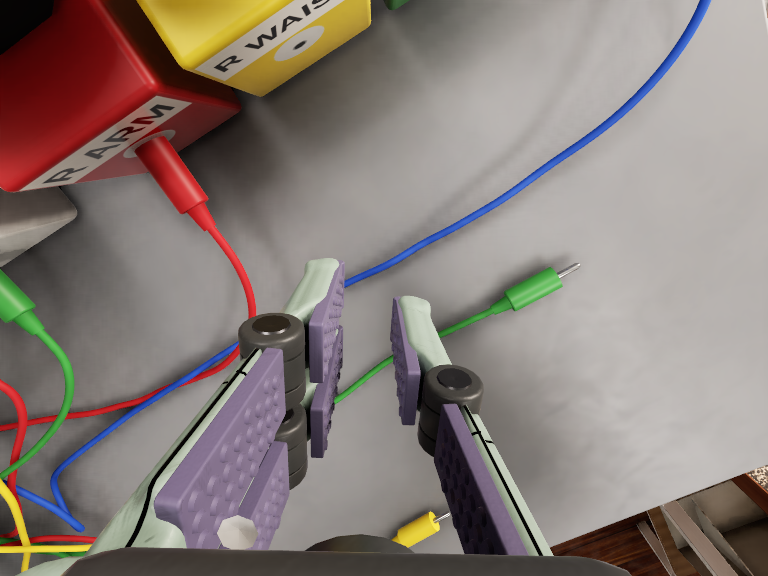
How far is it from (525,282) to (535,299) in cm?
1.1

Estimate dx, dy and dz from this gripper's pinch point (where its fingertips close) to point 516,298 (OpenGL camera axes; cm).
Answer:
(7.7, 1.2, -7.9)

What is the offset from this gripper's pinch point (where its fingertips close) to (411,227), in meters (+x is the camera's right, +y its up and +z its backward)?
(0.020, 0.050, -0.077)

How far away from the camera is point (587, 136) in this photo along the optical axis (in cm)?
17.2

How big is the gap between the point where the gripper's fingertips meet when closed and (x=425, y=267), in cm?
9.4

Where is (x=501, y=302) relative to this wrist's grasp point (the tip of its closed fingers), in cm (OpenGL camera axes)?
(7.0, 1.0, -8.4)

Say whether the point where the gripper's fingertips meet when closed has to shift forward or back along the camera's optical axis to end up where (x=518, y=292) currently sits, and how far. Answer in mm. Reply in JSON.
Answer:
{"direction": "forward", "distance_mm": 79}

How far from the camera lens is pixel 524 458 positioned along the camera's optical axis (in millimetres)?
266

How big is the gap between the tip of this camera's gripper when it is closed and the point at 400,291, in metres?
0.09

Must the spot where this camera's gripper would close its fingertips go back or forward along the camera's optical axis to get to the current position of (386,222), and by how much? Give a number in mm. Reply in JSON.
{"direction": "forward", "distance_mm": 75}

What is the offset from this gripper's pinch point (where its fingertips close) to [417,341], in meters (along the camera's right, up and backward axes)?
(0.016, 0.002, 0.018)

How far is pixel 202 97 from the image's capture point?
0.14 meters

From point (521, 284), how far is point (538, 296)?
0.01 metres

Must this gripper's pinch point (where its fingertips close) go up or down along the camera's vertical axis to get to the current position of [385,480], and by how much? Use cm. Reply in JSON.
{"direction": "down", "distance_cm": 11.5}

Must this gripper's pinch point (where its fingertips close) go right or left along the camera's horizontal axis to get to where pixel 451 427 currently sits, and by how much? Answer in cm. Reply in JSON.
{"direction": "right", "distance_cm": 2.0}

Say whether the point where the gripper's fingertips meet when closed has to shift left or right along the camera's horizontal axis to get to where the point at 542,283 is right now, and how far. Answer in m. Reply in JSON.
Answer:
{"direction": "right", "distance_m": 0.090}

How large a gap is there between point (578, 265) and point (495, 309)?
0.161 ft

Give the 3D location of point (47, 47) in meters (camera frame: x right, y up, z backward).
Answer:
(-0.092, 0.066, -0.108)

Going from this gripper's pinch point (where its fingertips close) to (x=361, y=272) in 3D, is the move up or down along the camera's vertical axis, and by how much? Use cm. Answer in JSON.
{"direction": "up", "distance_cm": 2.6}

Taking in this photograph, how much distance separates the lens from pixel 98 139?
0.12 meters
